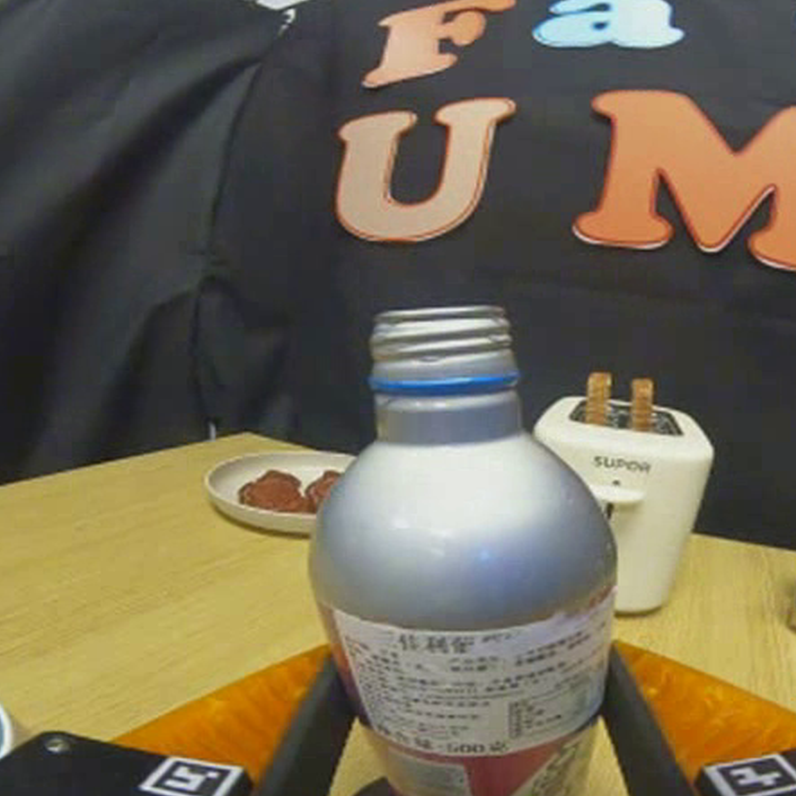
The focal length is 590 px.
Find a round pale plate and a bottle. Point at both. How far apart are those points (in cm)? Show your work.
Round pale plate: pixel (297, 460), depth ≈ 69.4 cm
Bottle: pixel (466, 538), depth ≈ 10.0 cm
Gap across the image ≈ 20.0 cm
Depth gap = 69.4 - 10.0 = 59.4 cm
Straight-line distance = √(gap across the image² + depth gap²) = √(20.0² + 59.4²) = 62.7 cm
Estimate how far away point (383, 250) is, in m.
0.840
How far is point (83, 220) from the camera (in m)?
0.707
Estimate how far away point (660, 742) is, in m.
0.094
